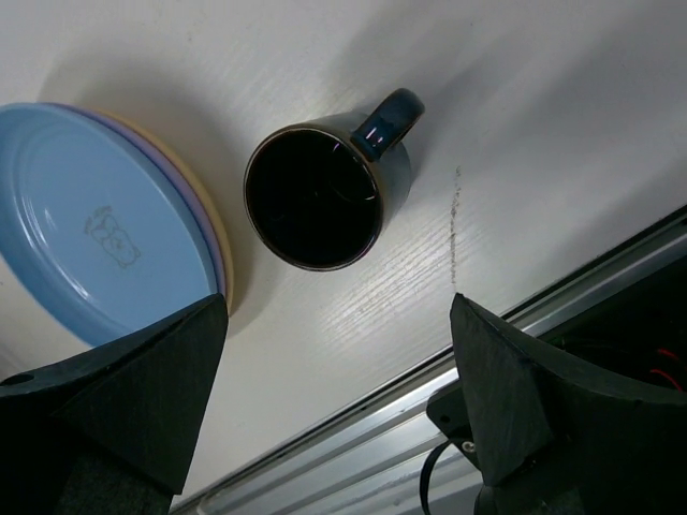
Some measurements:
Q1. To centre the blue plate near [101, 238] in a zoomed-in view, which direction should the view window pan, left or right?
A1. left

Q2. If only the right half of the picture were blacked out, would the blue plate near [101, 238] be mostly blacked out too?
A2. no

